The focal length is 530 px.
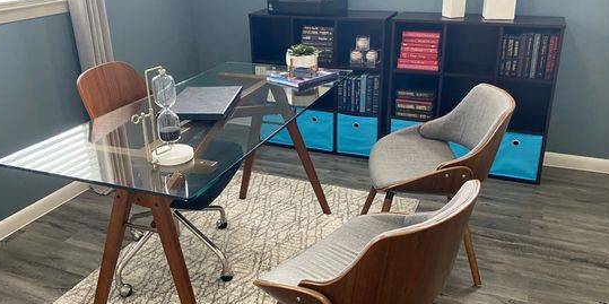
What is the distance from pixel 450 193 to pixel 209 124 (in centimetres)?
94

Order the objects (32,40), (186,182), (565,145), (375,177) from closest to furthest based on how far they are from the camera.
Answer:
(186,182), (375,177), (32,40), (565,145)

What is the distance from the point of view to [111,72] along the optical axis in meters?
2.28

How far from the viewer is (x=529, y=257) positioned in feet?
7.70

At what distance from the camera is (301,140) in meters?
2.55

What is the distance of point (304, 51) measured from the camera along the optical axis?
2.41m

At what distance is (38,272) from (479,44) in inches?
104

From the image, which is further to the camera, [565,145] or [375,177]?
[565,145]

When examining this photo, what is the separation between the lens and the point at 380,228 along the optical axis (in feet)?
5.62

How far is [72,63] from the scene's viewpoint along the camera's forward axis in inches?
113

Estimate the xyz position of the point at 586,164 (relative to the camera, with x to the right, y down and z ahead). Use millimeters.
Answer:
(1657, 73, 3161)

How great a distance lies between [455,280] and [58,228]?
1.90 metres

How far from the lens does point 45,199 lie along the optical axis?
9.16 ft

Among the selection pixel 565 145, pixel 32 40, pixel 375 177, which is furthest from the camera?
pixel 565 145

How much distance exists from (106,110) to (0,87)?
0.67 metres

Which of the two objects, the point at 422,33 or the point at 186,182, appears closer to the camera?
the point at 186,182

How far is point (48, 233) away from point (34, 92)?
0.71 m

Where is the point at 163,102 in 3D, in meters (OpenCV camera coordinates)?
(-0.46, -0.16, 1.74)

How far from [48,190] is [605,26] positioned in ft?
10.2

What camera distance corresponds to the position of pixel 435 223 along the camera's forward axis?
3.91ft

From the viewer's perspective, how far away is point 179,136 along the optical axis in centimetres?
168

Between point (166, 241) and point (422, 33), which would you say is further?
point (422, 33)

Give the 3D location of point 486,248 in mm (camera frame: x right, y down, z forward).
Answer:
(819, 432, 2418)
